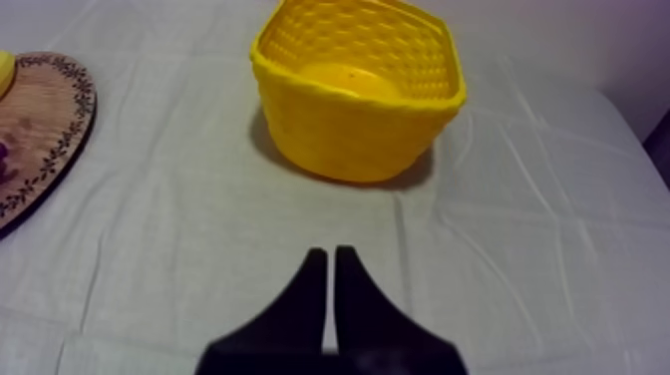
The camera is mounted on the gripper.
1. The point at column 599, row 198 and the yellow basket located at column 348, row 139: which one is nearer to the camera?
the yellow basket located at column 348, row 139
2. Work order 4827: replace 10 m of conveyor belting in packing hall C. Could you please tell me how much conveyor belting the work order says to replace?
The work order says to replace 10 m of conveyor belting.
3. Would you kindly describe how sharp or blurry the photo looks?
The photo looks somewhat soft and blurry, without crisp detail.
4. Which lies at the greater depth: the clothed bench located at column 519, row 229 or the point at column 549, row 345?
the clothed bench located at column 519, row 229
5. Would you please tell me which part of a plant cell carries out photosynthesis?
Photosynthesis takes place in the chloroplasts.
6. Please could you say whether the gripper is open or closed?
Almost fully closed
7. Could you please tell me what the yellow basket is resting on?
The yellow basket is resting on a surface covered with a pale cloth.
